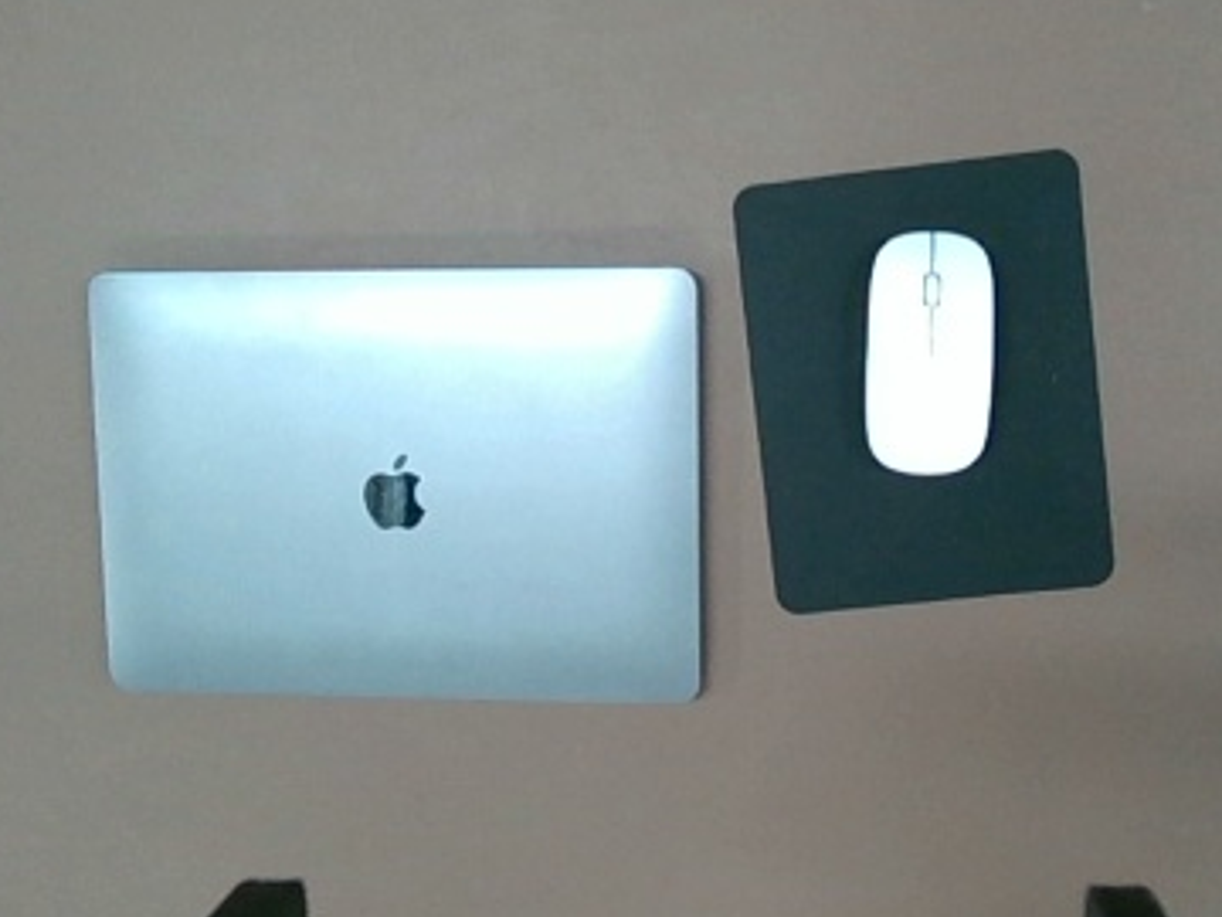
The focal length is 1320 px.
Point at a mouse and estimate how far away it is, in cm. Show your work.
Position in the image: (928, 351)
Opposite edges: (928, 232), (928, 473)
Span in pixels = 473 - 232 = 241 px
Physical span ≈ 11.2 cm
Depth = focal length · physical span / span in pixels = 1320 · 11.2 / 241 = 61.3 cm
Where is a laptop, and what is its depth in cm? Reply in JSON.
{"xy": [402, 490], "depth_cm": 64.6}
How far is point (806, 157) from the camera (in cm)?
62.6
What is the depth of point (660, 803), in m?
0.661
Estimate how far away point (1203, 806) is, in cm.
64.3
